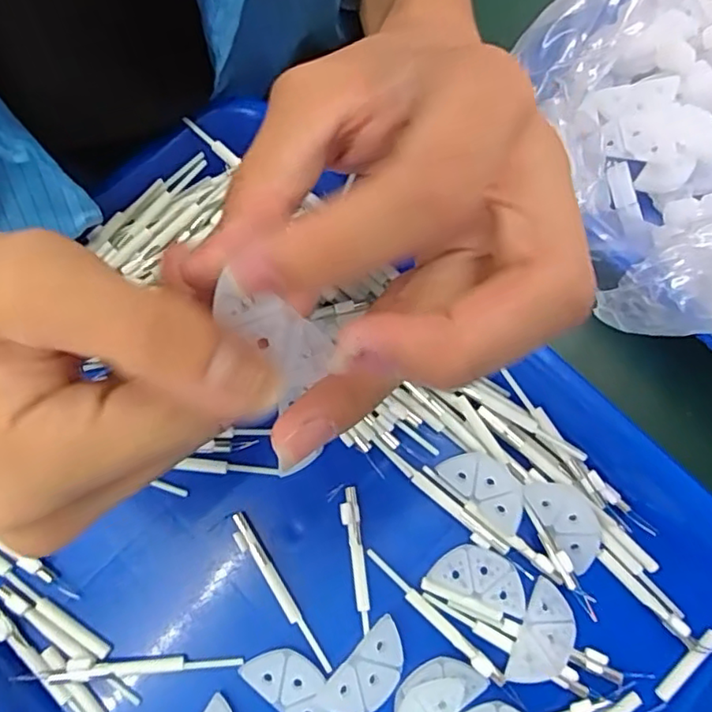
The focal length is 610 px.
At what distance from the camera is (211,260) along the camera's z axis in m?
0.15

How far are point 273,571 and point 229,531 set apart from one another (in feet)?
0.08

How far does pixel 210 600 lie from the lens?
9.42 inches

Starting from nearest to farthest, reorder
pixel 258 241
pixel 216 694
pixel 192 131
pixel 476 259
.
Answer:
pixel 258 241, pixel 476 259, pixel 216 694, pixel 192 131

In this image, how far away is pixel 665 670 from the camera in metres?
0.23

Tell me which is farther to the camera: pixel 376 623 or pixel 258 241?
pixel 376 623

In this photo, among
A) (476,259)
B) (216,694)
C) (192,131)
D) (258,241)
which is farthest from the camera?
(192,131)

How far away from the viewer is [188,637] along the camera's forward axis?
0.772 feet

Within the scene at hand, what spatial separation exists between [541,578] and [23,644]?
0.662 ft

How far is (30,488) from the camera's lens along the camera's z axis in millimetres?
133

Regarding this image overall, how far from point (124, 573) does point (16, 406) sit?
13.5 centimetres

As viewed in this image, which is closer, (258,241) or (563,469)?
(258,241)

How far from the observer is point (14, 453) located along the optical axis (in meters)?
0.13

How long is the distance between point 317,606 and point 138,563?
7.5 centimetres

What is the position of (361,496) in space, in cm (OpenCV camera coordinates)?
(0.2, 5.9, 25.2)

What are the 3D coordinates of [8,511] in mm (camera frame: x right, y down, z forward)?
(-76, 34, 133)

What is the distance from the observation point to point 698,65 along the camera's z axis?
11.39 inches

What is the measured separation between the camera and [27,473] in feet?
0.43

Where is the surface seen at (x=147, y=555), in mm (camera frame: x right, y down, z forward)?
(-85, 81, 246)

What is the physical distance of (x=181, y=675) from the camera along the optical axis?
0.759ft

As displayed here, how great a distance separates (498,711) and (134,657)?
0.14 m

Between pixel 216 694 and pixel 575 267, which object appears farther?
pixel 216 694
